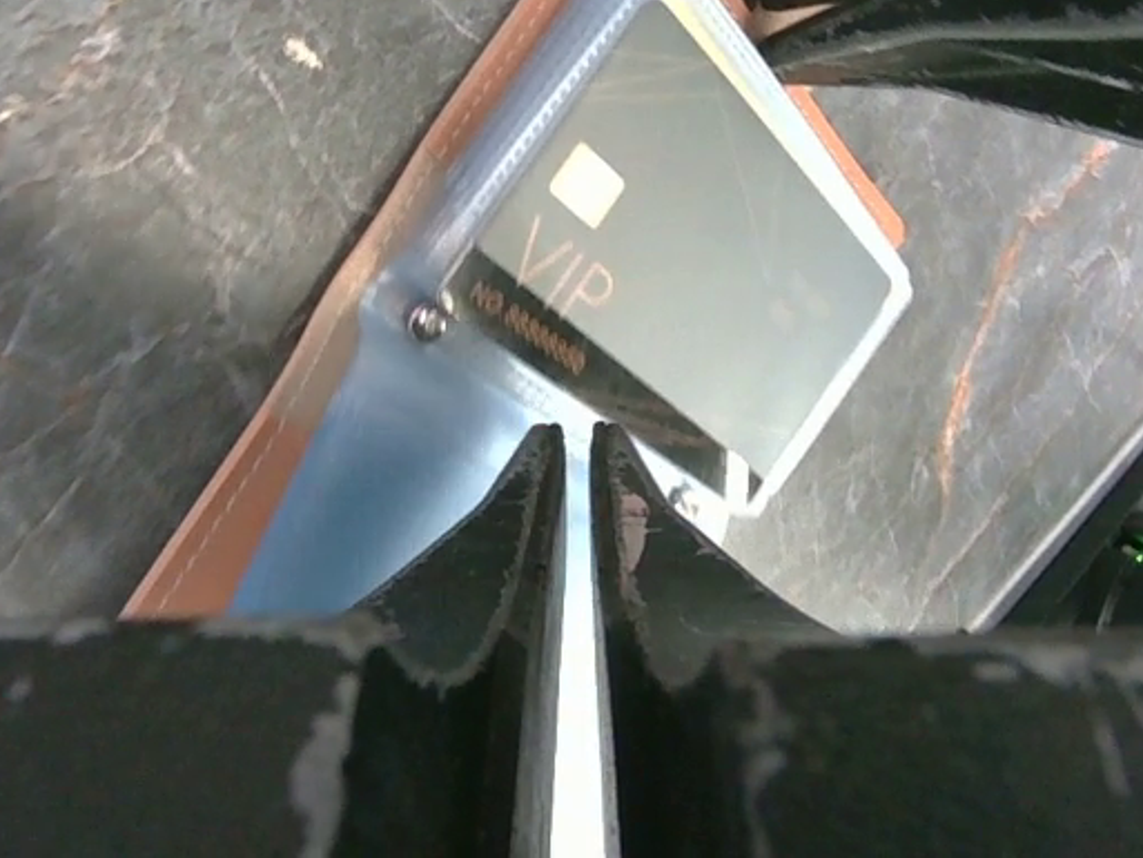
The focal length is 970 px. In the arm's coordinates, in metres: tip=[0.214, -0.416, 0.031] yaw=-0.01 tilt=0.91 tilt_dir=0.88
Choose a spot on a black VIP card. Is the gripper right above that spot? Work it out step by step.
Black VIP card: pixel (667, 277)
Where the gripper would land: (508, 418)
Error right in the image ~ 0.019 m
Error up in the image ~ 0.024 m
Image right, in the arm's axes = (cos(yaw), sin(yaw)) = (cos(-0.01), sin(-0.01)) = (1.000, -0.010)
Image up, in the arm's axes = (-sin(yaw), cos(yaw)) = (0.010, 1.000)
Move = error right * image right + error up * image up = 0.019 * (1.000, -0.010) + 0.024 * (0.010, 1.000) = (0.019, 0.024) m
Goal = tip + move = (0.214, -0.416) + (0.019, 0.024) = (0.233, -0.392) m
Length of the move = sqrt(0.019**2 + 0.024**2) = 0.031 m
Lined up (within 0.02 m)? 0.031 >= 0.02, so no
